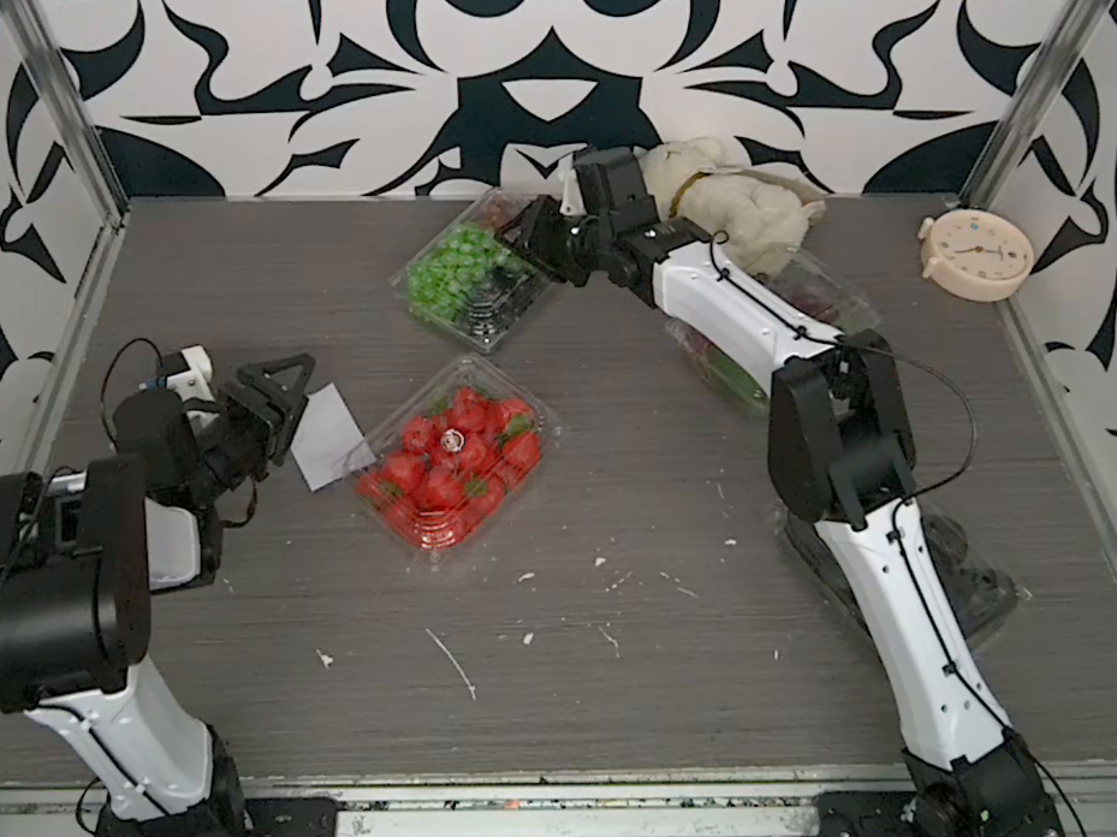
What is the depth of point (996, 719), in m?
0.664
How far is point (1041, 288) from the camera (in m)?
1.140
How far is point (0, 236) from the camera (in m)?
1.015
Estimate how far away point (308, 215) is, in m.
1.244
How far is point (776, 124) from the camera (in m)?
1.185
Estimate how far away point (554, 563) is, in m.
0.917
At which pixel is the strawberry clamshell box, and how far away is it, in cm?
(471, 450), 90.7 cm
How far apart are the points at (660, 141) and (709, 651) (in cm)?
63.8
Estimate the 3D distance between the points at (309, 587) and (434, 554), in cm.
14.2
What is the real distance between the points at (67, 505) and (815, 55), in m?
0.947
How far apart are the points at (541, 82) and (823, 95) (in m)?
0.357
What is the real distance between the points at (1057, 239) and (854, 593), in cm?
65.5
